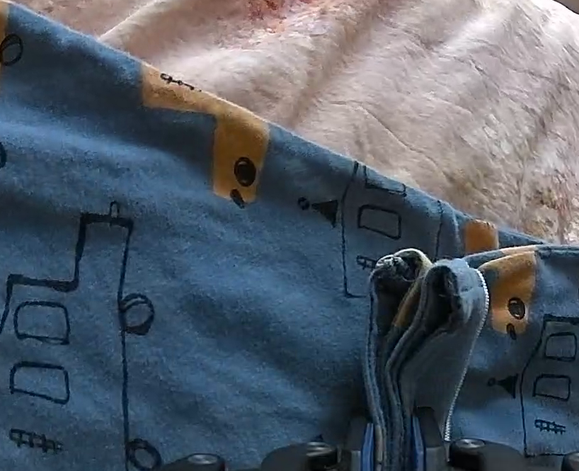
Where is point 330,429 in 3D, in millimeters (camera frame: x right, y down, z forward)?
(11, 57, 147)

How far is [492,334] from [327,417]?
0.064 m

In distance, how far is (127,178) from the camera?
0.491 ft

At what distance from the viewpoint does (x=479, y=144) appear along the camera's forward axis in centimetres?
21.2

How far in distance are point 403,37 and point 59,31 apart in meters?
0.145

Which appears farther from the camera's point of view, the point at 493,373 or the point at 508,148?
the point at 508,148

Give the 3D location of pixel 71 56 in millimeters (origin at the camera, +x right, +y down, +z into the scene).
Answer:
(-72, -58, 152)

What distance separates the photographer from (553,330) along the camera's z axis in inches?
6.63

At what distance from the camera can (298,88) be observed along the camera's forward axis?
0.188 metres

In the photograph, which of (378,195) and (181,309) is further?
(378,195)

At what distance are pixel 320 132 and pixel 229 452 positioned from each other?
11.1cm

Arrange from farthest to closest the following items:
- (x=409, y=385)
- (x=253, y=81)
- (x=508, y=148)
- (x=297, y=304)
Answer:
(x=508, y=148)
(x=253, y=81)
(x=297, y=304)
(x=409, y=385)

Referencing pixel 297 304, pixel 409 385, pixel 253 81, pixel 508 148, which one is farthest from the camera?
pixel 508 148

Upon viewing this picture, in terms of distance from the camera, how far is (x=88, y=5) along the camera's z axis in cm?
16.8

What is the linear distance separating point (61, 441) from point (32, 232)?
5.7 cm

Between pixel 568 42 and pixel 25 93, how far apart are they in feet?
0.951

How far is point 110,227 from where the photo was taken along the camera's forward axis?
0.474 ft

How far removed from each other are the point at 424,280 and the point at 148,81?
104 mm

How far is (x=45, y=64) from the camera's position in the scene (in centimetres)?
14.9

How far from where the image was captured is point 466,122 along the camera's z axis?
0.704 ft

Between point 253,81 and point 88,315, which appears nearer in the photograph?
point 88,315

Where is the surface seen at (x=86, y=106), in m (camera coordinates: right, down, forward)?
(-0.064, -0.040, 0.152)

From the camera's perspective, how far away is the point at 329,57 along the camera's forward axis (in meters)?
0.200
